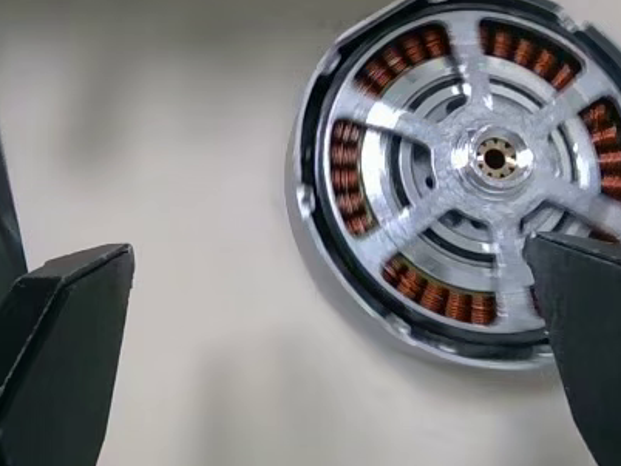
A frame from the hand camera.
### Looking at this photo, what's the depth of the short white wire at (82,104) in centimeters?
I don't see any short white wire in this image.

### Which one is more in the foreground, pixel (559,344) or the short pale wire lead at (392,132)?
I can't answer that: there isn't a short pale wire lead in the photo.

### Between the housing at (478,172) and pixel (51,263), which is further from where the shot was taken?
I'd go with the housing at (478,172).

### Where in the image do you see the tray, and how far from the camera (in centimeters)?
I don't see any tray in this image.

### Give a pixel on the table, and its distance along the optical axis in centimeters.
(192,131), 16.7 cm

